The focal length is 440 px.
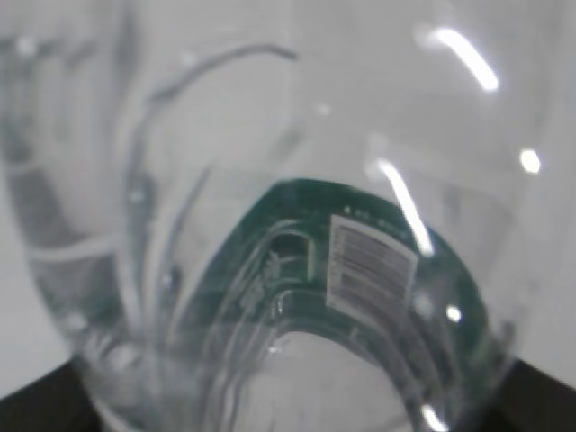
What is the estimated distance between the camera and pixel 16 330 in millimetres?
329
